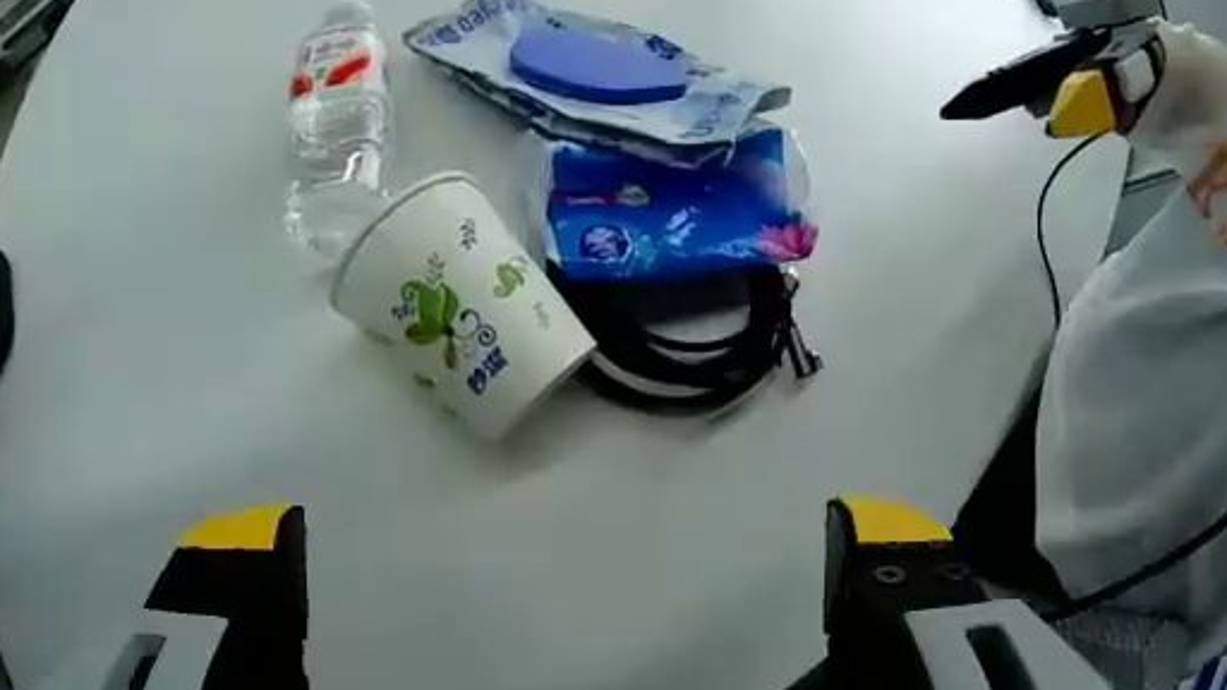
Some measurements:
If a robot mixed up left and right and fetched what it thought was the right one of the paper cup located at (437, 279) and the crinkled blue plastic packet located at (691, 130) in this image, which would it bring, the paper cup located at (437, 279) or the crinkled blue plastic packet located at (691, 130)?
The paper cup

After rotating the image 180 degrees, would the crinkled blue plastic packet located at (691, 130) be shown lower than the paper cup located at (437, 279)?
Yes

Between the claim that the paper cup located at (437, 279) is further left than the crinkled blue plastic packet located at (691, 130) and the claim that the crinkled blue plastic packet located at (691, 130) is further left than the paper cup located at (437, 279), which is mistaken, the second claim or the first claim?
The second claim

